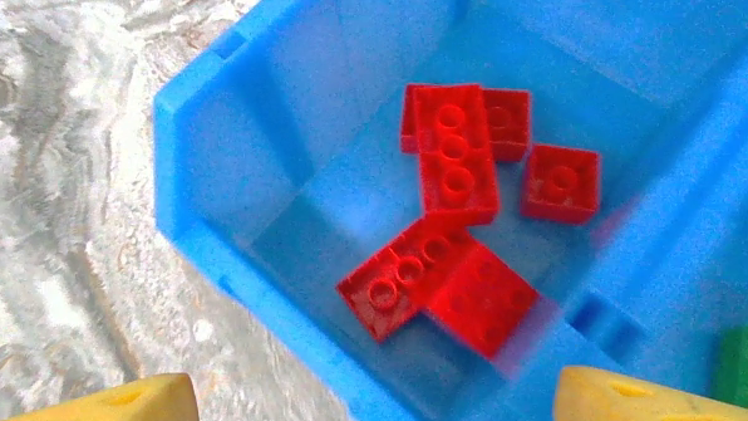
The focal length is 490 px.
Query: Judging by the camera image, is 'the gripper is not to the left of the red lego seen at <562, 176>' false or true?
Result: False.
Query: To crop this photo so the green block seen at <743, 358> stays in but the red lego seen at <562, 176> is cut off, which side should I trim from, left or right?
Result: Left.
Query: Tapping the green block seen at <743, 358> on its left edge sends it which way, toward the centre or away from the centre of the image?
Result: Away from the centre.
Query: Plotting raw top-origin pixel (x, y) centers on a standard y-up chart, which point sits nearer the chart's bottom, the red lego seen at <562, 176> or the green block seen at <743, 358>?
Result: The red lego.
